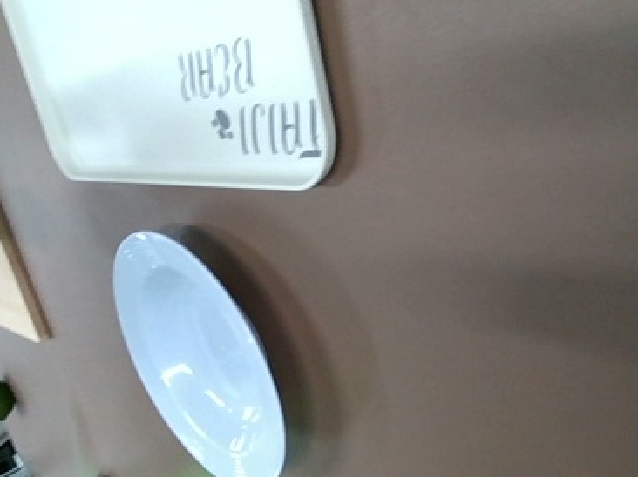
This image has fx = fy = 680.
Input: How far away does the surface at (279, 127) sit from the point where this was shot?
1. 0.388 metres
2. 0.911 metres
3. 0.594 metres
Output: 1. 0.388 metres
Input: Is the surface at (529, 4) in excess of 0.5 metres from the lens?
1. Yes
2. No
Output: 2. No
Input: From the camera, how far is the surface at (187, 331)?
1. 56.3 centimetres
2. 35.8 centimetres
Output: 1. 56.3 centimetres
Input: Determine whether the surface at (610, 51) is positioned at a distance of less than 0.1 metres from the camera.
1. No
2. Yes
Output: 1. No
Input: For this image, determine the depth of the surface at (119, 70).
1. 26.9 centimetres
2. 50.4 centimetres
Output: 2. 50.4 centimetres
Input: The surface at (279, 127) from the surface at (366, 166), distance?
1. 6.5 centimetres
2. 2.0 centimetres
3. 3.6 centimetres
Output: 1. 6.5 centimetres
